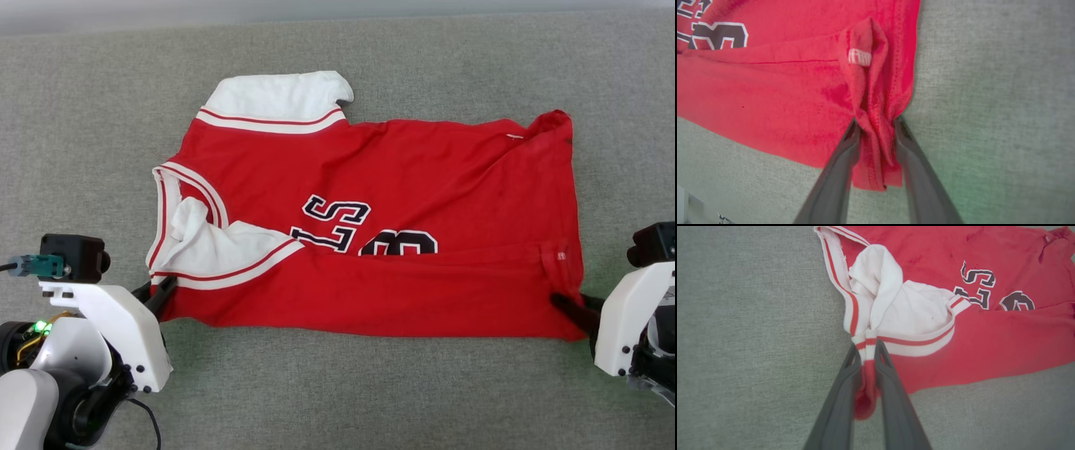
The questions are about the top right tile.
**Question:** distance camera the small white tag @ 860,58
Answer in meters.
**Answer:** 0.081 meters

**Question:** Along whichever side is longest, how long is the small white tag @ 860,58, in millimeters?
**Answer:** 13 millimeters

